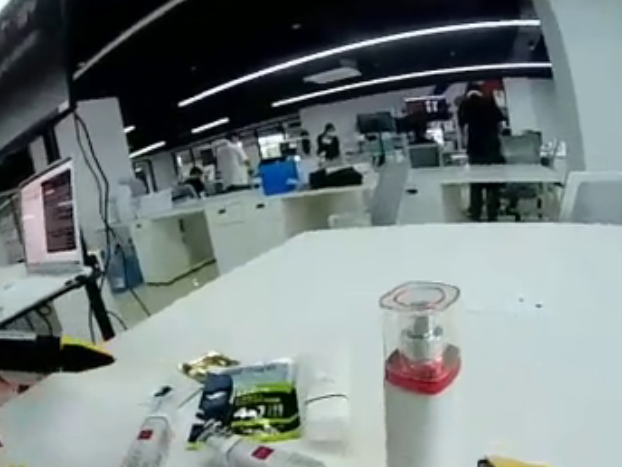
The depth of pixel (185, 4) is 314.1 centimeters.
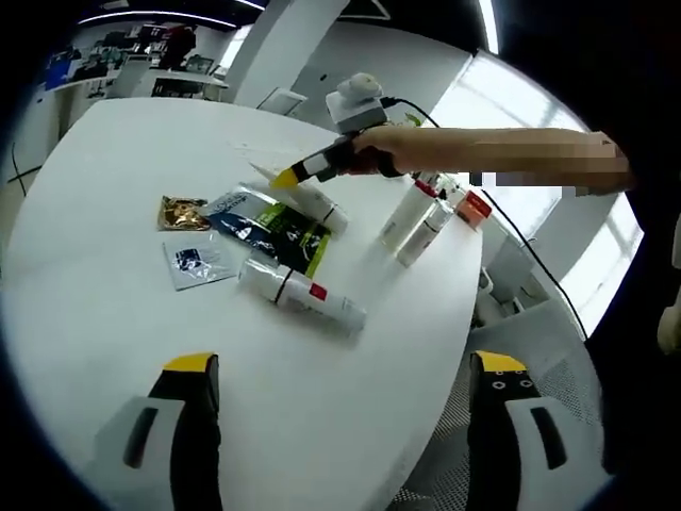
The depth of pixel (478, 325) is 134.4 centimeters.
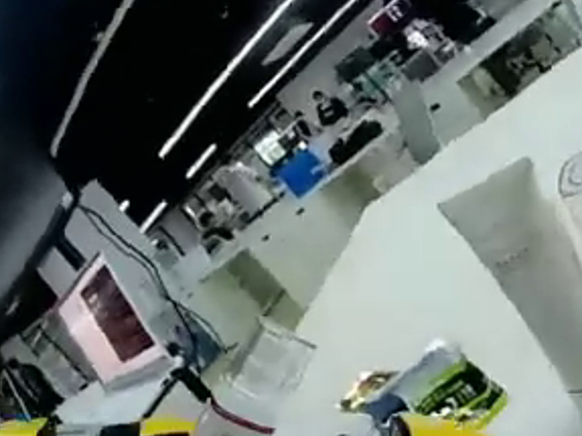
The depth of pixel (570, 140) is 56.4 centimeters.
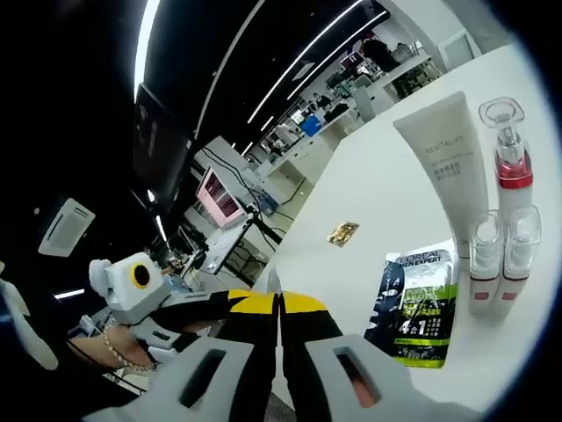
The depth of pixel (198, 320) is 17.2 centimeters.
